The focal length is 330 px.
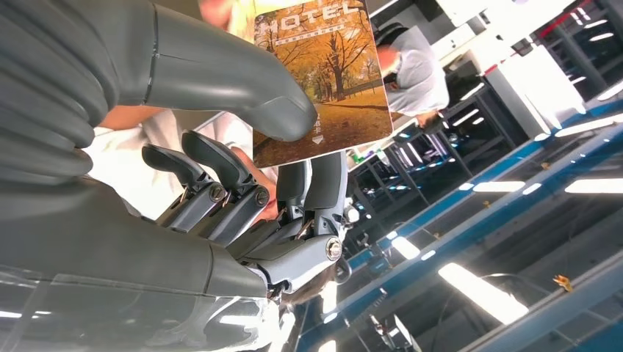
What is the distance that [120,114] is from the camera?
0.605 metres

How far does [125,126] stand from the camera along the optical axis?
2.053ft

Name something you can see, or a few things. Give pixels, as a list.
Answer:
- room key (323,76)

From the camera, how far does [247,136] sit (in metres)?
0.687

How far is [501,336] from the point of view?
7.370 ft

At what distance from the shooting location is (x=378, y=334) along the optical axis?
2.256 m

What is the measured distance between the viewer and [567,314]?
2.106 metres
